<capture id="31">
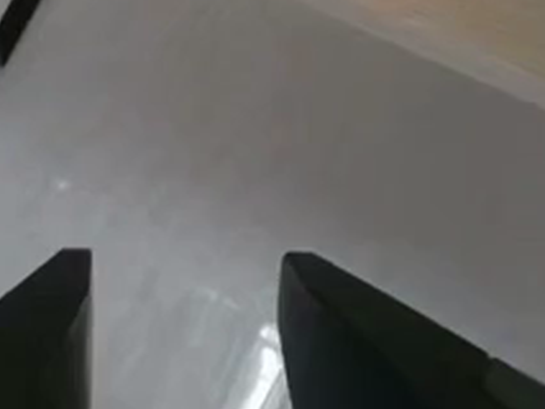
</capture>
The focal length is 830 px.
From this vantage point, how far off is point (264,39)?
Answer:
Looks like 39.5 cm.
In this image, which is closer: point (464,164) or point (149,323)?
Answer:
Pretty sure it's point (149,323).
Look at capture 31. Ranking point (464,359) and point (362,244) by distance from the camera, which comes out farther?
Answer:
It's point (362,244).
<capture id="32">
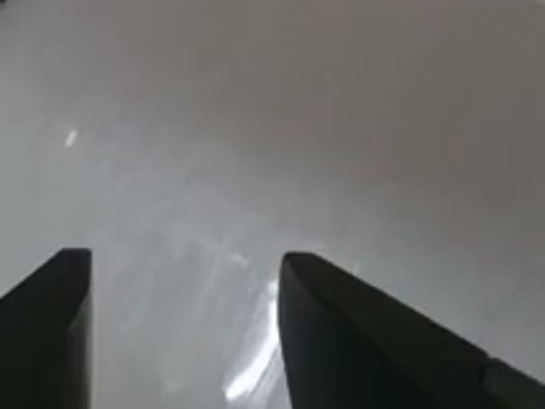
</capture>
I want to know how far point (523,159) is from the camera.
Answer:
Roughly 37.6 cm.
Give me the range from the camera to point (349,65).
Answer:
36.8 cm.
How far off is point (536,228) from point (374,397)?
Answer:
I get 30.3 cm.
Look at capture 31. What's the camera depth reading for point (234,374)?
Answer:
That's 34.0 cm.
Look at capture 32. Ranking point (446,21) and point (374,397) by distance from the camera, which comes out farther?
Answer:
I'd go with point (446,21).
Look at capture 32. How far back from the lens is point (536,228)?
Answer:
36.8 cm, roughly.
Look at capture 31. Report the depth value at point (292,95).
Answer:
Close to 38.9 cm.
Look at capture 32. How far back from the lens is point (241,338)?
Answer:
32.3 cm, roughly.
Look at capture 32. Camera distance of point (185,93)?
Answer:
34.5 cm or so.
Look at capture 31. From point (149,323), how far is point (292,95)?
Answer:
Just about 12.6 cm.
